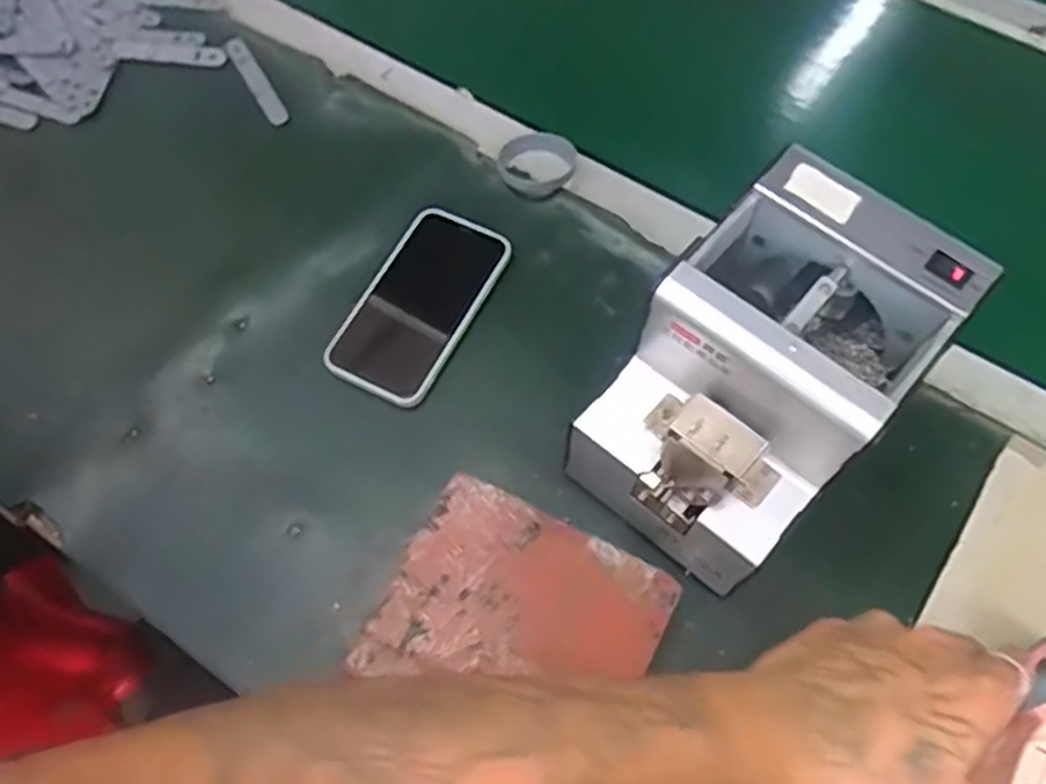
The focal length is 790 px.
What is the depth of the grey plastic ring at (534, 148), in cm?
58.2
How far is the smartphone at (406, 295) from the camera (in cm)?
54.5
